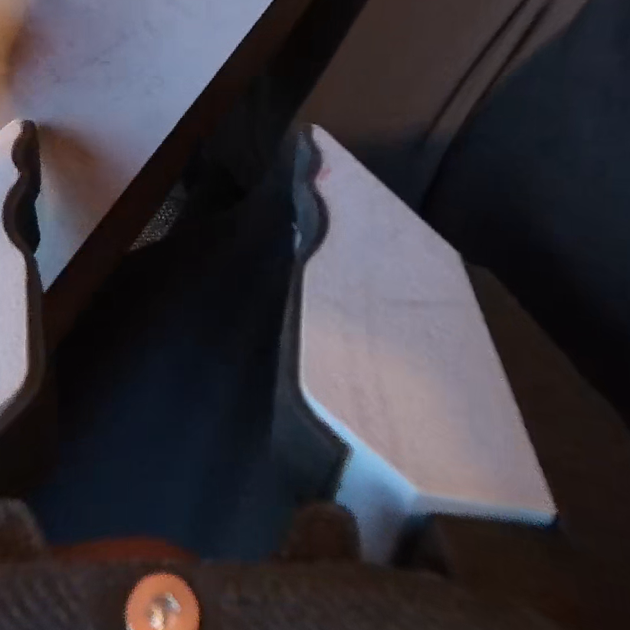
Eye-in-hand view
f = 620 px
Q: Need depth of pixel column 513, row 318 from the camera. I need it in inches. Return JSON.
A: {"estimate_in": 3.7}
Q: Is pixel column 118, row 206 less than 9 in from the camera? Return JSON.
A: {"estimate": true}
Q: Pixel column 278, row 274 closer than pixel column 461, row 361? Return JSON.
A: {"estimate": false}
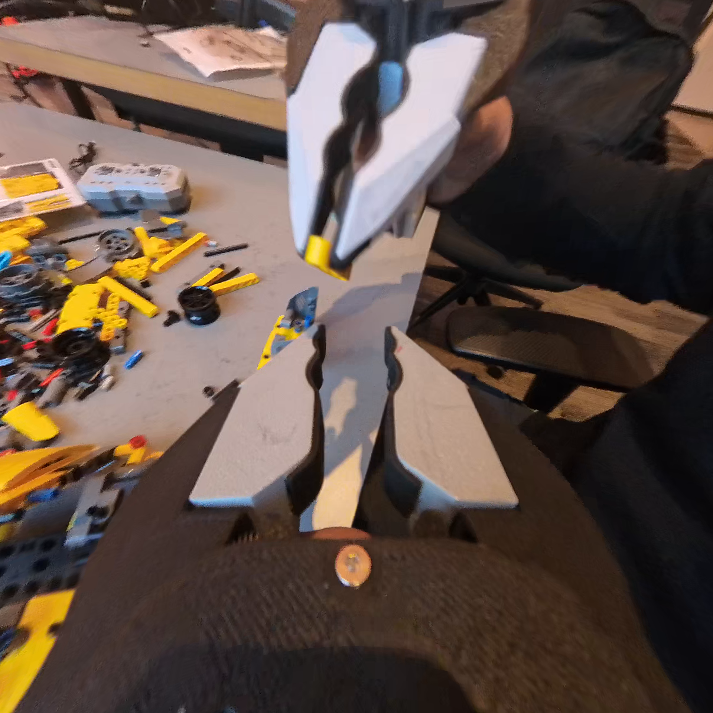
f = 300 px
Q: Need depth of pixel column 12, row 584 from the camera. I need it in inches. Return JSON.
A: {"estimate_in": 5.1}
Q: Is pixel column 398, row 113 less than 2 in from the camera? Return JSON.
A: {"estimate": false}
Q: Pixel column 550, row 251 closer than pixel column 321, row 501? Return JSON.
A: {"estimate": false}
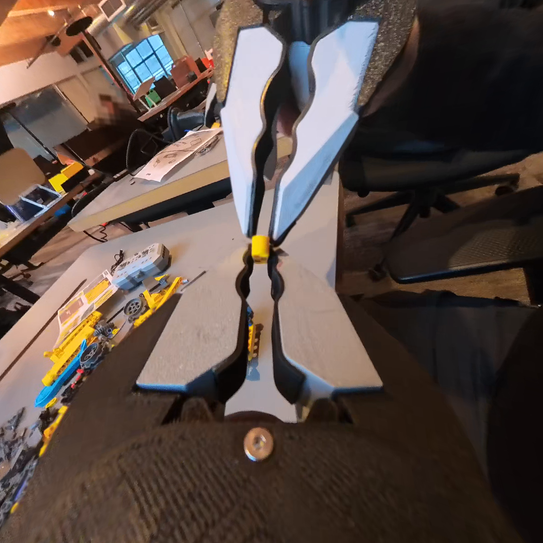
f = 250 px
Q: Need depth of pixel column 512, row 214 from the camera. I need it in inches. Return JSON.
A: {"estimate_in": 10.8}
Q: Is pixel column 204, row 199 less than 50 in from the camera? Return JSON.
A: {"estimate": true}
Q: Pixel column 367, row 324 closer than pixel column 127, row 296? Return JSON.
A: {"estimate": true}
